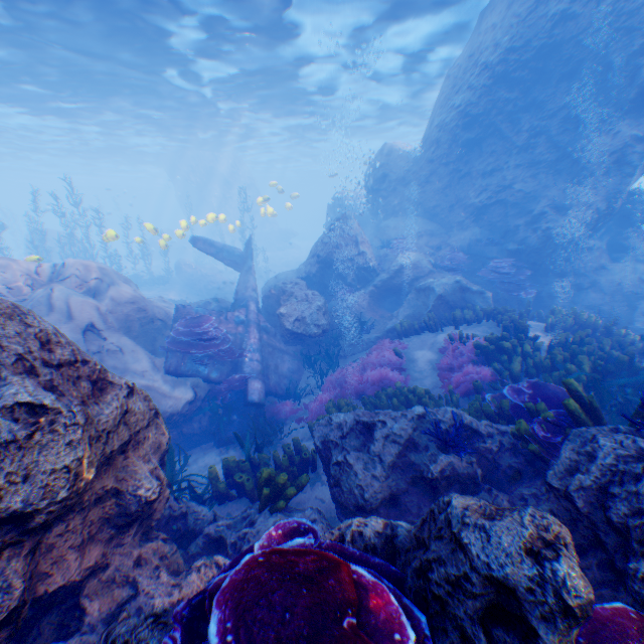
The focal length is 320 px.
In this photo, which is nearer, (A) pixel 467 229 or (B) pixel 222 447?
(B) pixel 222 447

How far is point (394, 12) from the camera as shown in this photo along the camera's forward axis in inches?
512

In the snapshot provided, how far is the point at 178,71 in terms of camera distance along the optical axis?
17516 mm

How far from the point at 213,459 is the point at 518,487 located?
704 cm

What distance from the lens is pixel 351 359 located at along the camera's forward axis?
11.9 meters

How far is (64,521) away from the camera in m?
2.70

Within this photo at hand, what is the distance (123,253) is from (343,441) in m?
59.3

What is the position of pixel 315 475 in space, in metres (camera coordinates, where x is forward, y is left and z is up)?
(6.01, 0.12, -2.86)

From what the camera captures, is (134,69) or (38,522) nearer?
(38,522)

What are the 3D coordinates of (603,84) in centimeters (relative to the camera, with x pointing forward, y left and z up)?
(1077, -941, 796)

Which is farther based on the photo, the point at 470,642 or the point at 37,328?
the point at 37,328

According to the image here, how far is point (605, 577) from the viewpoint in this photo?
243 centimetres

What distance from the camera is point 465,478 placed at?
13.8 ft

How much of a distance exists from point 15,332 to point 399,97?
27356 mm

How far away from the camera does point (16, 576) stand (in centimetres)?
219

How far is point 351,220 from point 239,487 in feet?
38.9

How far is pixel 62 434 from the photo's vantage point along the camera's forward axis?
2.42 m

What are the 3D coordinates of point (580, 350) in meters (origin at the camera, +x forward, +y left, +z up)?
(6.77, -5.42, -0.60)

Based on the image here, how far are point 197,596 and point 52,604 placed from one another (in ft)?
5.82

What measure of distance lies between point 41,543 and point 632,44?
1700cm

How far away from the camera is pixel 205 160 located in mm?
39938

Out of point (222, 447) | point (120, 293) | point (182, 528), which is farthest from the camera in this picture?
point (120, 293)

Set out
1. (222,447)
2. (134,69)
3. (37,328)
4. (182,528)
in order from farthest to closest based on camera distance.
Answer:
(134,69) → (222,447) → (182,528) → (37,328)
